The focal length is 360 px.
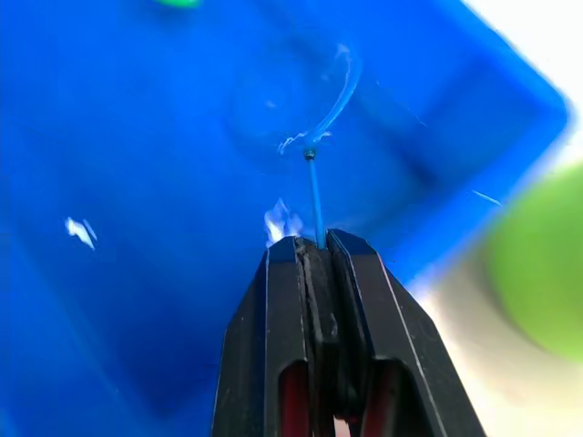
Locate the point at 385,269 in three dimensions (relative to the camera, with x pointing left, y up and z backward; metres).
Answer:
(-0.018, -0.010, -0.069)

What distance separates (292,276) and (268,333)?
1.3cm

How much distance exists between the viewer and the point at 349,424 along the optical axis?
6.2cm

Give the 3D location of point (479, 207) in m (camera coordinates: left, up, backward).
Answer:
(-0.058, 0.003, -0.109)

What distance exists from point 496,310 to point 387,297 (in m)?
0.126

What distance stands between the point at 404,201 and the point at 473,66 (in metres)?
0.060

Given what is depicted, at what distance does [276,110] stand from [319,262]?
4.41 inches

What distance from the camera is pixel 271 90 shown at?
0.173 metres

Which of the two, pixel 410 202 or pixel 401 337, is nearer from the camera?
pixel 401 337

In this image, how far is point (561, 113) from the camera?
0.116 meters

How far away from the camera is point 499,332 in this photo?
0.160 metres

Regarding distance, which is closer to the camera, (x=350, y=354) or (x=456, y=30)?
(x=350, y=354)

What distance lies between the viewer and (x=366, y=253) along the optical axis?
7.3 centimetres

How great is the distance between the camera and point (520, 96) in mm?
122

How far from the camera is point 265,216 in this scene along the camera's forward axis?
155mm

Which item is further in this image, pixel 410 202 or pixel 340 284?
pixel 410 202

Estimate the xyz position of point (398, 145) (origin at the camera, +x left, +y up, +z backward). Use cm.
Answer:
(-5.0, 3.3, -16.6)

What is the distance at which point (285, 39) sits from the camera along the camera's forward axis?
0.580 ft

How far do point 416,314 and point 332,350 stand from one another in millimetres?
16

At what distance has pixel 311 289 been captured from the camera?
68mm
